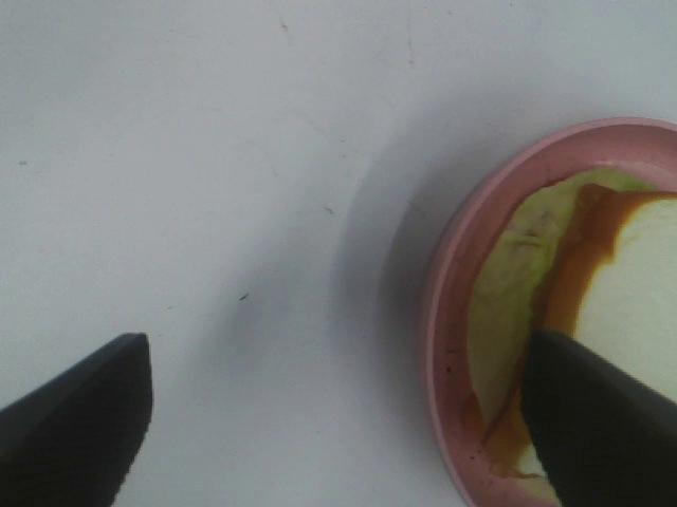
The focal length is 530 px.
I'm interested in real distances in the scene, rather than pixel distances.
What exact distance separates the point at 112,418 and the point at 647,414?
0.301ft

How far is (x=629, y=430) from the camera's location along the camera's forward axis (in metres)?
0.084

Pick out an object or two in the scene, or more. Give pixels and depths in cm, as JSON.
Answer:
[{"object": "pink plate", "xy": [450, 317], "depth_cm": 24.5}]

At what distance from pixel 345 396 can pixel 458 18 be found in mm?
185

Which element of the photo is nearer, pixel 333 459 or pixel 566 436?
pixel 566 436

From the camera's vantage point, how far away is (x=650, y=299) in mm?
219

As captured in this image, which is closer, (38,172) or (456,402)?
(38,172)

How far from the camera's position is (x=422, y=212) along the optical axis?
25.0cm

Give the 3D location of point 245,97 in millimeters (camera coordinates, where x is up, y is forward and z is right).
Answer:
(59, 231, -40)

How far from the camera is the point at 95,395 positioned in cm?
9.3

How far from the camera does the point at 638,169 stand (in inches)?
10.02

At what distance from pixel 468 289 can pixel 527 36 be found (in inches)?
5.07

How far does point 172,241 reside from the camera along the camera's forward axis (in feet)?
0.737

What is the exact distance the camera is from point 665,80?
282 mm

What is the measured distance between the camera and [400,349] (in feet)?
0.813

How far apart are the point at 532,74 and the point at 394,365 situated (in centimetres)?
15.8

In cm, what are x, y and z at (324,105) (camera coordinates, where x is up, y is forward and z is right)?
(5.8, 23.9, -0.6)

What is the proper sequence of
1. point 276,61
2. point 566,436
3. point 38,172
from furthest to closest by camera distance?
1. point 276,61
2. point 38,172
3. point 566,436
